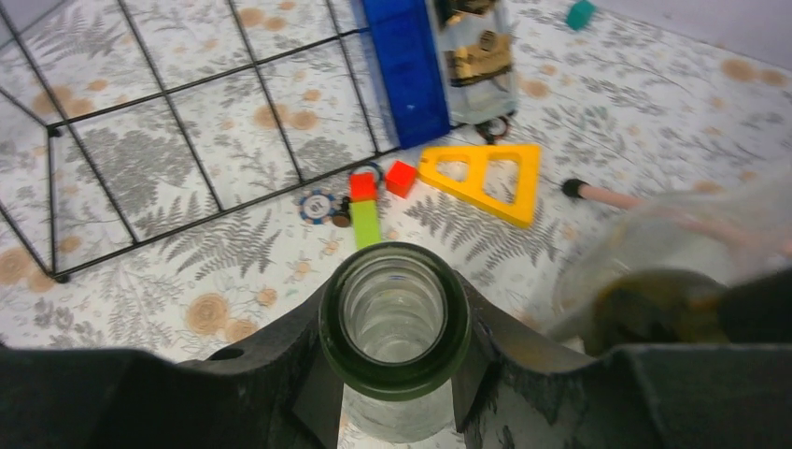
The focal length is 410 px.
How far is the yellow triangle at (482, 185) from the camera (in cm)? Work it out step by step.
Physical span ≈ 10.9 cm
Edges: (431, 185), (537, 185)
Span in pixels = 537 - 431 = 106 px
Depth = focal length × physical span / span in pixels = 410 × 10.9 / 106 = 42.2 cm
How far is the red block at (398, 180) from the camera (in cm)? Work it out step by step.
Physical span ≈ 3.2 cm
Edges: (392, 192), (408, 165)
Span in pixels = √((408 - 392)² + (192 - 165)²) = 31 px
Depth = focal length × physical span / span in pixels = 410 × 3.2 / 31 = 42.3 cm
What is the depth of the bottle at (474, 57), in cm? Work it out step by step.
Physical span ≈ 7.3 cm
Edges: (439, 64), (510, 51)
Span in pixels = √((510 - 439)² + (64 - 51)²) = 72 px
Depth = focal length × physical span / span in pixels = 410 × 7.3 / 72 = 41.6 cm
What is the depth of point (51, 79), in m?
0.512
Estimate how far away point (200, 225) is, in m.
0.420
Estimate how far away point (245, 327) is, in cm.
37.5
